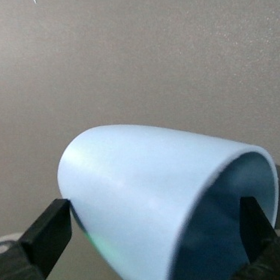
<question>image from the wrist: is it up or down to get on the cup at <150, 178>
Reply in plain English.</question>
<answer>Head up to aim at the cup at <150, 178>.</answer>
